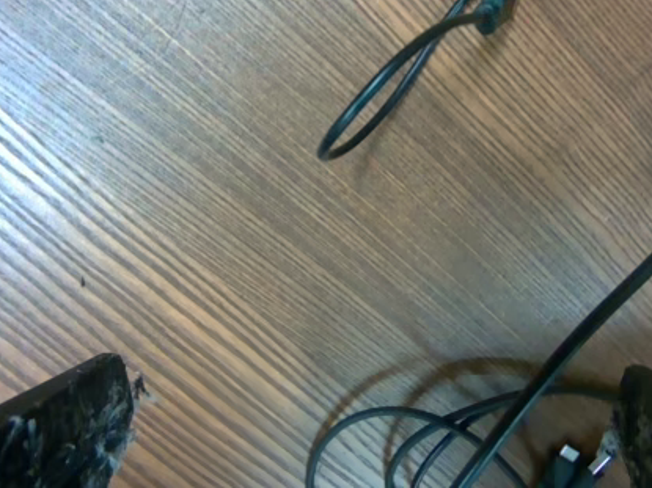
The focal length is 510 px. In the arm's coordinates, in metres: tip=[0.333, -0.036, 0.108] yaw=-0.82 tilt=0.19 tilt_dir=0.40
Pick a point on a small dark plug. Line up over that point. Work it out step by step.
Small dark plug: pixel (498, 0)
Going straight down, the gripper lands at: (358, 208)
Error right in the image ≈ 0.053 m
Error up in the image ≈ 0.082 m
Image right, in the arm's axes = (cos(yaw), sin(yaw)) = (cos(-0.82), sin(-0.82)) = (0.682, -0.731)
Image up, in the arm's axes = (-sin(yaw), cos(yaw)) = (0.731, 0.682)
Move = error right · image right + error up · image up = 0.053 · (0.682, -0.731) + 0.082 · (0.731, 0.682) = (0.096, 0.017) m
Goal = tip + move = (0.333, -0.036) + (0.096, 0.017) = (0.429, -0.019) m
Length of the move = √(0.096² + 0.017²) = 0.097 m
Lined up before the move (within 0.02 m)? 0.097 ≥ 0.02, so no
